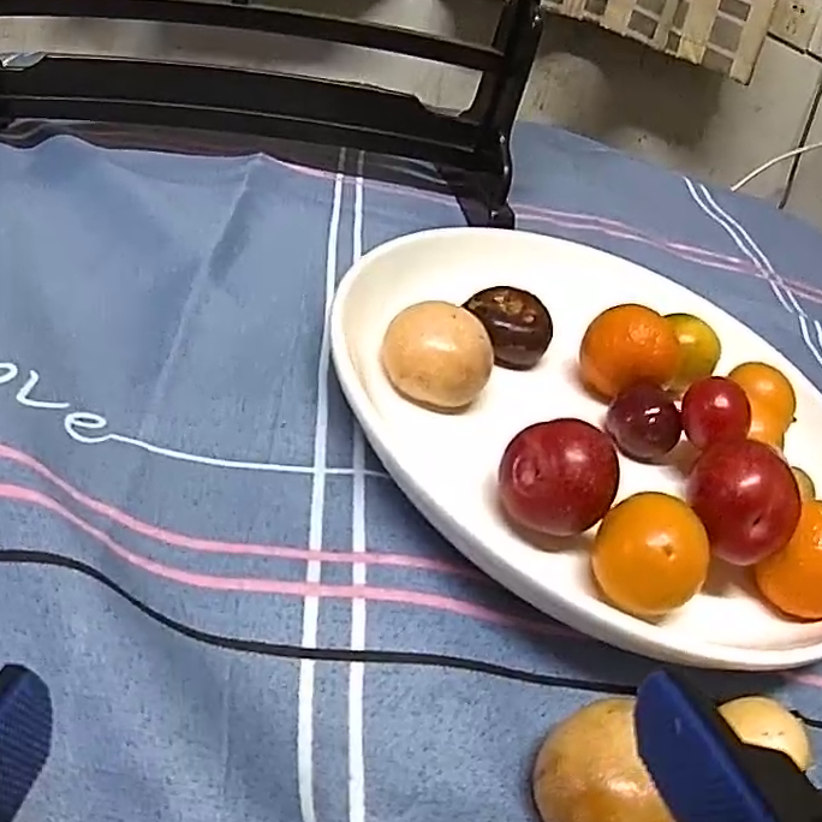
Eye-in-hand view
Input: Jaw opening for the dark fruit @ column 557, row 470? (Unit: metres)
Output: 0.04
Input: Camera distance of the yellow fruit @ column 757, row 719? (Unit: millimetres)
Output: 170
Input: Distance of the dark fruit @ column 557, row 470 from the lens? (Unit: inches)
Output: 9
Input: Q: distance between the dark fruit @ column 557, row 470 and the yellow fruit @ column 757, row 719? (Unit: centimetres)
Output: 10
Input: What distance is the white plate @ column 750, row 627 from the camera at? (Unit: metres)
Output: 0.23
